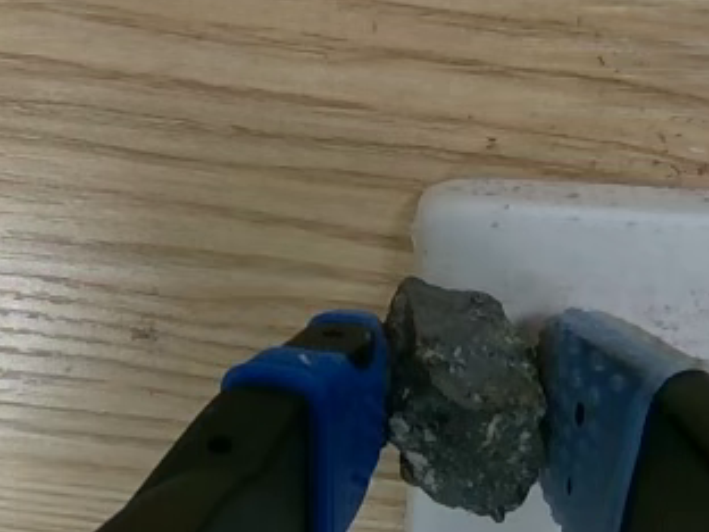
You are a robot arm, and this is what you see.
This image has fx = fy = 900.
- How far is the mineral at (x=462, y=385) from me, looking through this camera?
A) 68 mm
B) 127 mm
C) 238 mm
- B
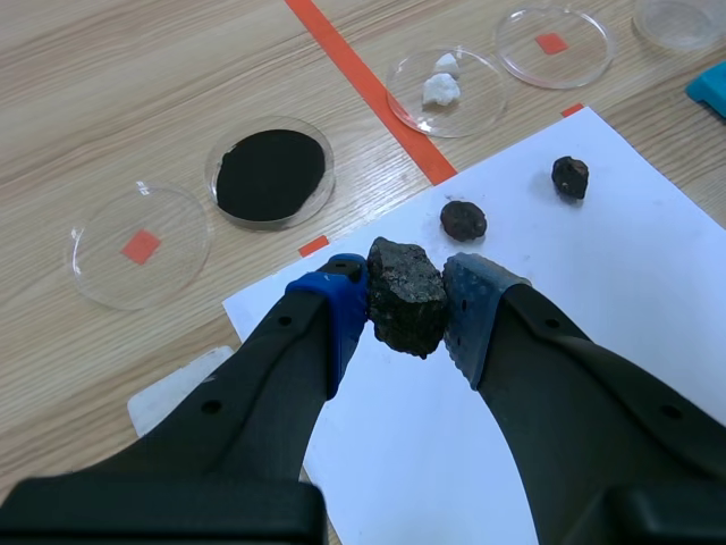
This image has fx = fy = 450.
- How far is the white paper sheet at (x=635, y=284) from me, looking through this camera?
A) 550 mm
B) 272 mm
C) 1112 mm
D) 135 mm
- B
